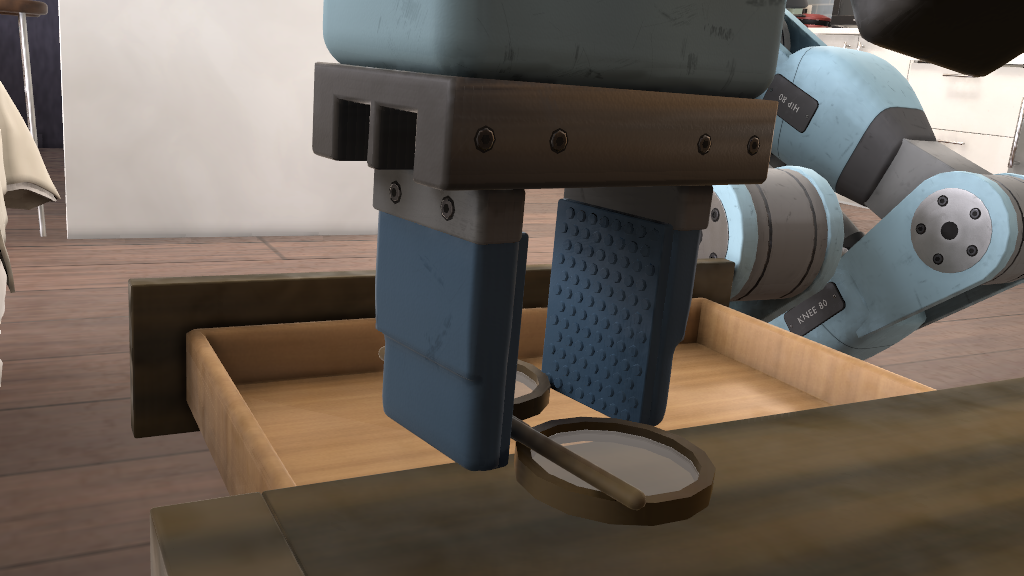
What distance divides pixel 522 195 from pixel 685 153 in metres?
0.042

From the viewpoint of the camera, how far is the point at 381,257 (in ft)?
0.666

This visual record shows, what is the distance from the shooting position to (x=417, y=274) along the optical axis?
19.2 cm

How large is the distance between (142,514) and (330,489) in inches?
37.91

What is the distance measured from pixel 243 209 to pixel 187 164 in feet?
0.682

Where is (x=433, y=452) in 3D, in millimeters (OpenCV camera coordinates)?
(-44, 92, 498)

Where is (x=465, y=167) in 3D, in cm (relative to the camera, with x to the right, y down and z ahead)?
(-0.8, -2.1, 15.9)

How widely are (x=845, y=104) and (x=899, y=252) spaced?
19.1cm

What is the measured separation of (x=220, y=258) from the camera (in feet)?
7.931

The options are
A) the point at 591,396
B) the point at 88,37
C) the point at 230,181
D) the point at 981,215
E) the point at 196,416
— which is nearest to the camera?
the point at 591,396

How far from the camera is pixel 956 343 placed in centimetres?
219.2

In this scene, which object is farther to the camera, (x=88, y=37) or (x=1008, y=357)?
(x=88, y=37)

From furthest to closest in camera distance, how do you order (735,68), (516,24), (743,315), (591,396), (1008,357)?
(1008,357)
(743,315)
(591,396)
(735,68)
(516,24)

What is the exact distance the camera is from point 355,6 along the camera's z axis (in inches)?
6.87

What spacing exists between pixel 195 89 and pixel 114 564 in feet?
6.069

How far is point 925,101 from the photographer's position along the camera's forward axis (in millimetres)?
4284

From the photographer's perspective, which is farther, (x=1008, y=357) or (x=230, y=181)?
(x=230, y=181)

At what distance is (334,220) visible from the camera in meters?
2.839

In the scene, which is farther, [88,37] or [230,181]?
[230,181]

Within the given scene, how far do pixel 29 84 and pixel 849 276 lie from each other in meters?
2.249

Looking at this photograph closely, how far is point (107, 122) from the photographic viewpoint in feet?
8.073

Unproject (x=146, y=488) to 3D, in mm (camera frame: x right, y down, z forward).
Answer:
(-473, 259, 1154)

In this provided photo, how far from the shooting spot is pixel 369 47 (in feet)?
0.568
